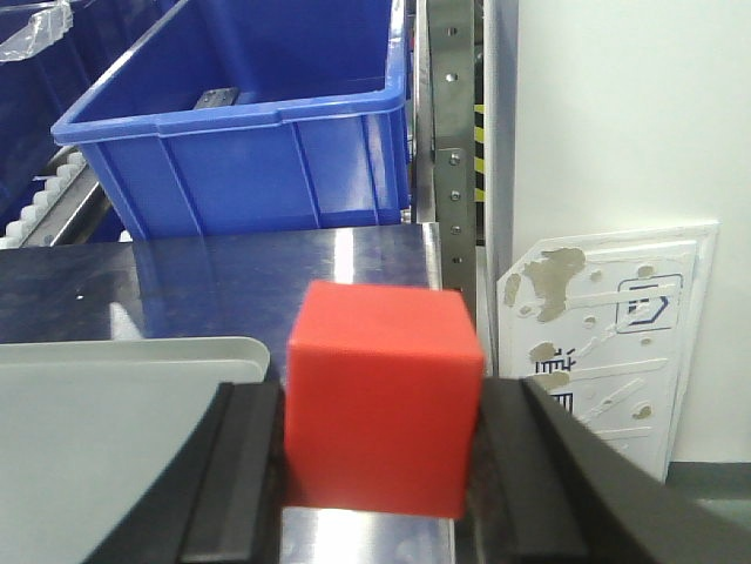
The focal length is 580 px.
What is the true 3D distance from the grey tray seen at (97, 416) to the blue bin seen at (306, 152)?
My estimate is 30.1 centimetres.
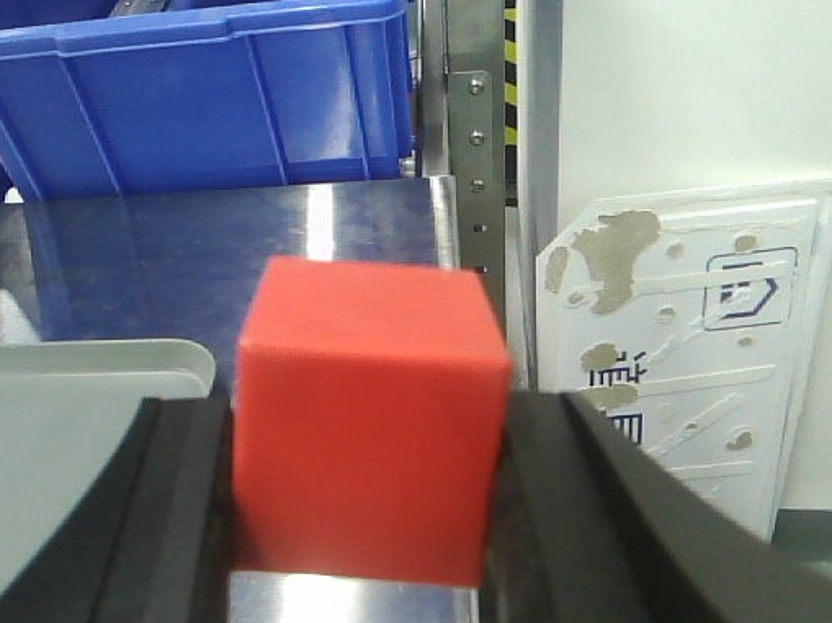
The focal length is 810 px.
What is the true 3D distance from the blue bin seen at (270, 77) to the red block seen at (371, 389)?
My estimate is 49.2 centimetres.
